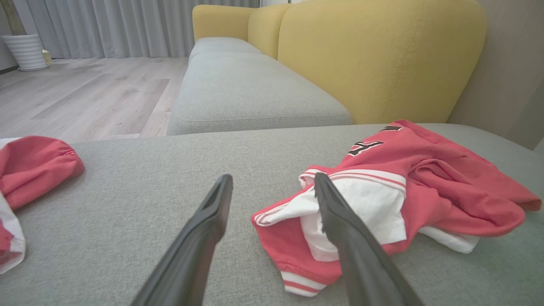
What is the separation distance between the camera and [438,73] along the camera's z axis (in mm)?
561

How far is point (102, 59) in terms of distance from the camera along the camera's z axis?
109.66 inches

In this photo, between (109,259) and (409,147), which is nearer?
(109,259)

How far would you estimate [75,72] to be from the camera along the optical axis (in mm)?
2164

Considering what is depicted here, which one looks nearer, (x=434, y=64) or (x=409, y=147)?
(x=409, y=147)

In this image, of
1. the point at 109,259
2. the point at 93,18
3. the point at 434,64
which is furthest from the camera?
the point at 93,18

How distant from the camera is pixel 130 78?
6.797 feet

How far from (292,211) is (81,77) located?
279.7 centimetres

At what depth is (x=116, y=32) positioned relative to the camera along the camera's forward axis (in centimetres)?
283.8

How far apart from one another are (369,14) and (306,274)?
0.78 metres

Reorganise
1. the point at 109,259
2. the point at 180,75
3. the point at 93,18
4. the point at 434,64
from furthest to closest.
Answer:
the point at 93,18
the point at 180,75
the point at 434,64
the point at 109,259

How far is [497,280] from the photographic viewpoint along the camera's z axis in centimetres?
18.2

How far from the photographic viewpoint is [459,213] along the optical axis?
0.19 meters

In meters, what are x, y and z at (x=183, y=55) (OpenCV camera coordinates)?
(-1.398, -1.688, 3.241)

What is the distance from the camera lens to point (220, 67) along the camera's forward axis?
910 millimetres

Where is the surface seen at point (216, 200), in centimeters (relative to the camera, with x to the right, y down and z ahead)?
(-2.3, 1.6, 8.5)

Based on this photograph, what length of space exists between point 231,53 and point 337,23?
730mm

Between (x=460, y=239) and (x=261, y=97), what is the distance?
557 millimetres

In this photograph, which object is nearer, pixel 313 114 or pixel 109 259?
pixel 109 259

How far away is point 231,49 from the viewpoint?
5.115ft

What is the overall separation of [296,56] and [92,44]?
3347 millimetres

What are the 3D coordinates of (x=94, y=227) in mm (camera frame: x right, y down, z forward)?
(-180, 66, 204)

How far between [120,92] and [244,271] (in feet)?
6.83
